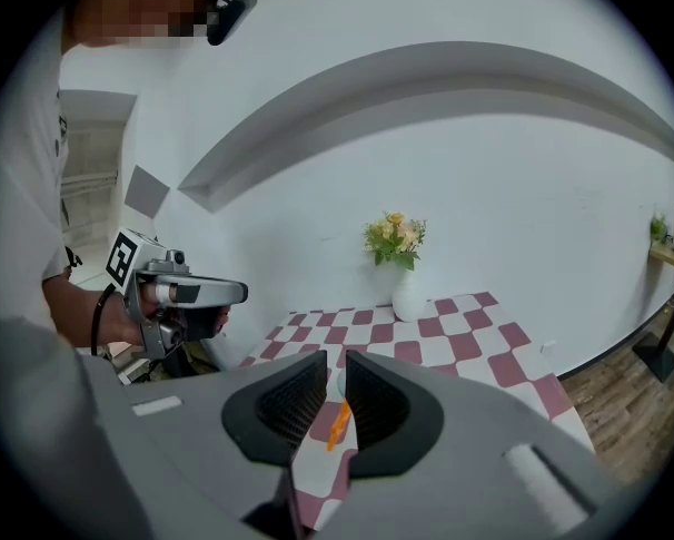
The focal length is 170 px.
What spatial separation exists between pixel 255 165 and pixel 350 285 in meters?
0.615

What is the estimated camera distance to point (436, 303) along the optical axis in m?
0.511

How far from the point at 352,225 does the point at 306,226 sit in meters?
0.170

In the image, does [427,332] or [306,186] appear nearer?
[427,332]

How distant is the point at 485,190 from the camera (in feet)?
1.232

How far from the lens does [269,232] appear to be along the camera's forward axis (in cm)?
65.7

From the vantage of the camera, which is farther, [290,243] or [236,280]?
[236,280]

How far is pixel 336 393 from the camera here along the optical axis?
1.020 ft

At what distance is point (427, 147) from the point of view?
0.392 meters

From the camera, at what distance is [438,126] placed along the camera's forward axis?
35.7 centimetres

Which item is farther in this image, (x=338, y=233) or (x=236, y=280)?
(x=236, y=280)

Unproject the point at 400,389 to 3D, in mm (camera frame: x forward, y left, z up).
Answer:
(61, -28, -52)

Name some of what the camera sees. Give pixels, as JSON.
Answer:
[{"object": "orange shaft", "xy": [336, 422]}]

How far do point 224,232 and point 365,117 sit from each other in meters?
0.786

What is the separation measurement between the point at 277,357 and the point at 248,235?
528mm

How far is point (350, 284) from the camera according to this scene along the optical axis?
2.033ft

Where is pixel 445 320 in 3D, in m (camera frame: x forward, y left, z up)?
(0.423, -0.313, -0.145)

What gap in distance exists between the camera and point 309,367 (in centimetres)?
8.3
